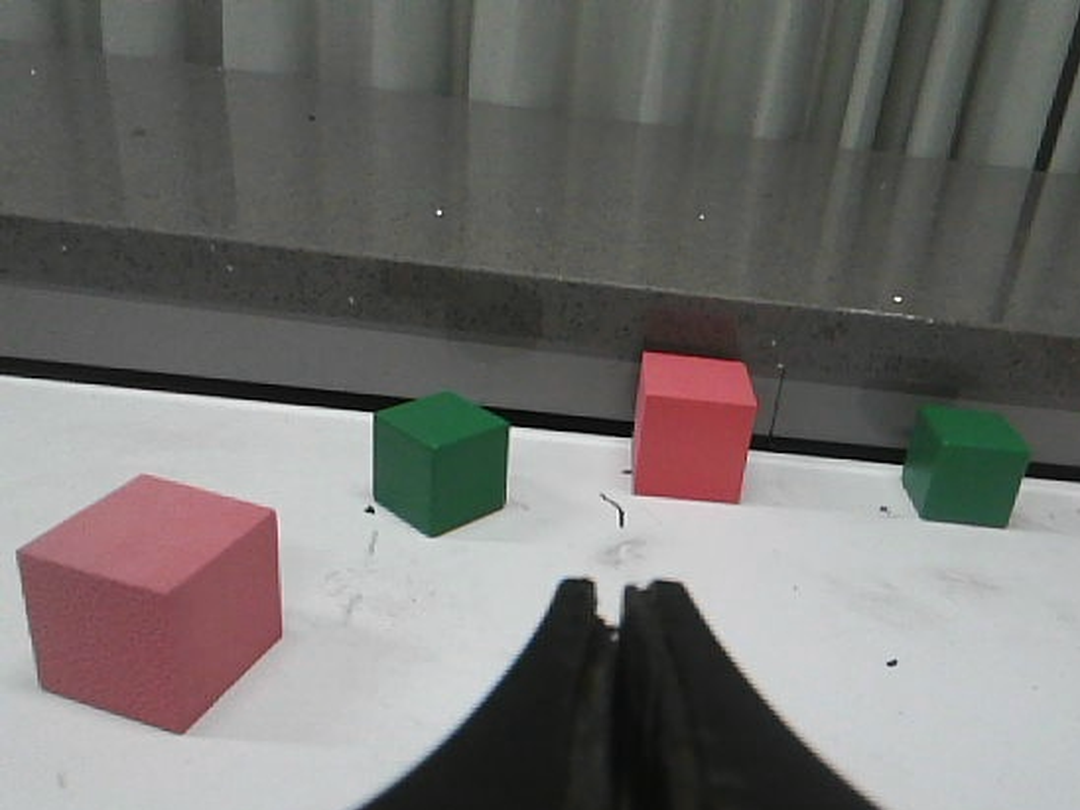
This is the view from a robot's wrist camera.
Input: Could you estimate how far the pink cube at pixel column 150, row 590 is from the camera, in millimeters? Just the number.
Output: 313
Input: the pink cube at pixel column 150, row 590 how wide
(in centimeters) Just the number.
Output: 9.4
